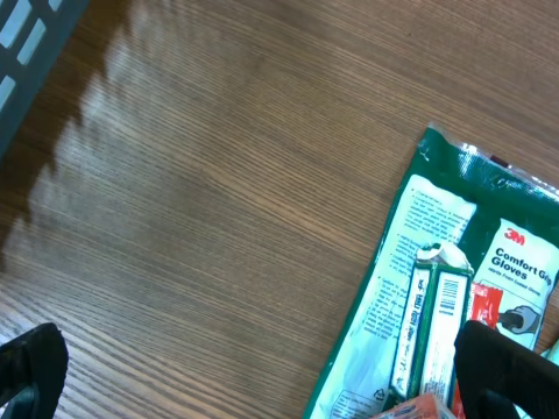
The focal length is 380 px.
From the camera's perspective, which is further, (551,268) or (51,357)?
(551,268)

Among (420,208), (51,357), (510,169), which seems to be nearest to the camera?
(51,357)

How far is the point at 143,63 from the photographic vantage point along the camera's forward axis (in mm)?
267

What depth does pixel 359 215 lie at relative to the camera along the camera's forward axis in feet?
0.918

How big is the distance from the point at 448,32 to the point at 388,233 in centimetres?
17.1

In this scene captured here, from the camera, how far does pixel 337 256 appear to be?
0.275 meters

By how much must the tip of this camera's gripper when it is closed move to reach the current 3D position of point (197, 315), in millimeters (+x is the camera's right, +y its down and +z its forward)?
(-52, 39, 163)

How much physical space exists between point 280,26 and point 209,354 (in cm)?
24.4

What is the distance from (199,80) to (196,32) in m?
0.037

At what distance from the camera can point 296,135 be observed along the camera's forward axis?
0.278m

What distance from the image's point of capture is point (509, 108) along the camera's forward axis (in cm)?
30.5

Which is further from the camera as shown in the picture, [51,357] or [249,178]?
[249,178]

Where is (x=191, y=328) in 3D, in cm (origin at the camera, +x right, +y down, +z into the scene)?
(-6.1, 8.2, 25.7)

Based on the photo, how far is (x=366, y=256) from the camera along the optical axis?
27.8 centimetres

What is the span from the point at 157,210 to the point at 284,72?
0.137 m

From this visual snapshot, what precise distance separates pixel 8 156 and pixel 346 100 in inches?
9.55

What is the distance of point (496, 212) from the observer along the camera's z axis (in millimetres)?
283

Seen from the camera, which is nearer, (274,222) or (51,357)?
(51,357)

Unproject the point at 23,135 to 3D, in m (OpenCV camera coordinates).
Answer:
(-0.176, -0.051, 0.252)

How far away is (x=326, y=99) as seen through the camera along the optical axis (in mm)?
284

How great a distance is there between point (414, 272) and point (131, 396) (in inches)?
8.23

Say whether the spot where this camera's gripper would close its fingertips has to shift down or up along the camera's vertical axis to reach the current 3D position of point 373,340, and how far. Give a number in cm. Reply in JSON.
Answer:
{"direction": "down", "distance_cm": 5.5}

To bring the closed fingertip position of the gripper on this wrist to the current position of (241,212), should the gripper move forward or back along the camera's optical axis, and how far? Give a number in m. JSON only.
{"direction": "forward", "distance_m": 0.173}

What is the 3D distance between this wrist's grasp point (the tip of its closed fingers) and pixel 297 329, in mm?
180

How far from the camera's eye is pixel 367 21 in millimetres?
294

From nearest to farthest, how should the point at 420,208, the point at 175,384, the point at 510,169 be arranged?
1. the point at 175,384
2. the point at 420,208
3. the point at 510,169

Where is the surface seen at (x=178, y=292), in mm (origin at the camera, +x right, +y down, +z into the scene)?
(-69, 57, 257)
